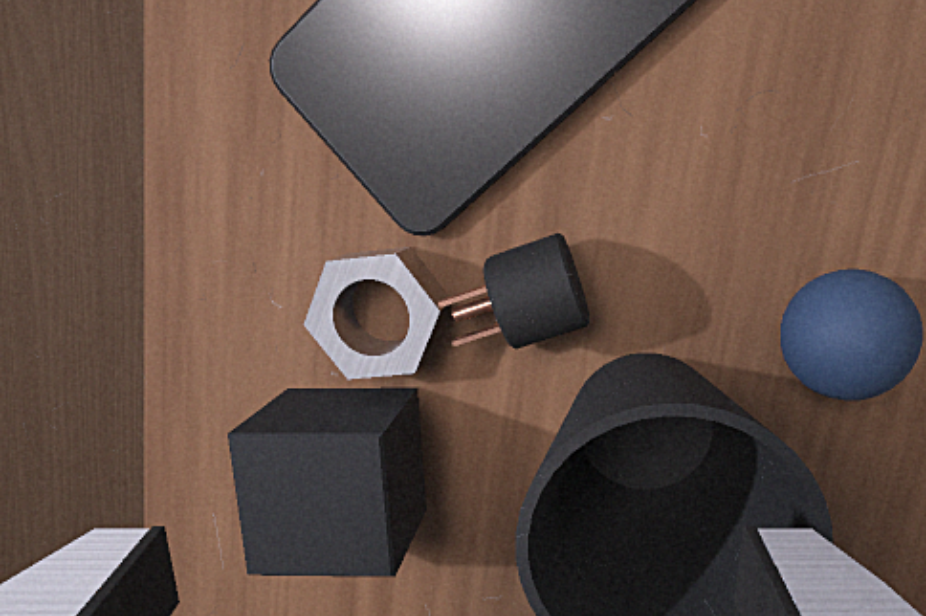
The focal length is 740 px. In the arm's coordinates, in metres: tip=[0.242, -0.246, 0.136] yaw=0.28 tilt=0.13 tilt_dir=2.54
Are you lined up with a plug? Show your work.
Plug: pixel (527, 293)
Spot straight below the gripper: (533, 331)
Gap right in the picture ≈ 0.000 m
Gap up in the picture ≈ 0.020 m
Picture right, in the arm's axes = (cos(yaw), sin(yaw)) = (cos(0.28), sin(0.28)) = (0.961, 0.276)
Picture up, in the arm's axes = (-sin(yaw), cos(yaw)) = (-0.276, 0.961)
Move = gap right × picture right + gap up × picture up = 0.000 × (0.961, 0.276) + 0.020 × (-0.276, 0.961) = (-0.006, 0.019) m
Goal = tip + move = (0.242, -0.246) + (-0.006, 0.019) = (0.236, -0.227) m
Length of the move = √((-0.006)² + 0.019²) = 0.01992 m
Lined up (within 0.02 m)? 0.01992 < 0.02, so yes
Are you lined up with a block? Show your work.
Block: pixel (330, 483)
Spot straight below the gripper: (533, 331)
Gap right in the picture ≈ -0.057 m
Gap up in the picture ≈ -0.037 m
Picture right, in the arm's axes = (cos(yaw), sin(yaw)) = (cos(0.28), sin(0.28)) = (0.961, 0.276)
Picture up, in the arm's axes = (-sin(yaw), cos(yaw)) = (-0.276, 0.961)
Move = gap right × picture right + gap up × picture up = -0.057 × (0.961, 0.276) + (-0.037) × (-0.276, 0.961) = (-0.045, -0.051) m
Goal = tip + move = (0.242, -0.246) + (-0.045, -0.051) = (0.197, -0.297) m
Length of the move = √((-0.045)² + (-0.051)²) = 0.068 m
Lined up (within 0.02 m)? 0.068 ≥ 0.02, so no
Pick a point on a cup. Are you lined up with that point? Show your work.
Cup: pixel (655, 523)
Spot straight below the gripper: (533, 331)
Gap right in the picture ≈ 0.042 m
Gap up in the picture ≈ -0.058 m
Picture right, in the arm's axes = (cos(yaw), sin(yaw)) = (cos(0.28), sin(0.28)) = (0.961, 0.276)
Picture up, in the arm's axes = (-sin(yaw), cos(yaw)) = (-0.276, 0.961)
Move = gap right × picture right + gap up × picture up = 0.042 × (0.961, 0.276) + (-0.058) × (-0.276, 0.961) = (0.056, -0.044) m
Goal = tip + move = (0.242, -0.246) + (0.056, -0.044) = (0.298, -0.290) m
Length of the move = √(0.056² + (-0.044)²) = 0.071 m
Lined up (within 0.02 m)? 0.071 ≥ 0.02, so no
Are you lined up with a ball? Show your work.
Ball: pixel (850, 335)
Spot straight below the gripper: (533, 331)
Gap right in the picture ≈ 0.091 m
Gap up in the picture ≈ 0.009 m
Picture right, in the arm's axes = (cos(yaw), sin(yaw)) = (cos(0.28), sin(0.28)) = (0.961, 0.276)
Picture up, in the arm's axes = (-sin(yaw), cos(yaw)) = (-0.276, 0.961)
Move = gap right × picture right + gap up × picture up = 0.091 × (0.961, 0.276) + 0.009 × (-0.276, 0.961) = (0.085, 0.034) m
Goal = tip + move = (0.242, -0.246) + (0.085, 0.034) = (0.327, -0.212) m
Length of the move = √(0.085² + 0.034²) = 0.092 m
Lined up (within 0.02 m)? 0.092 ≥ 0.02, so no
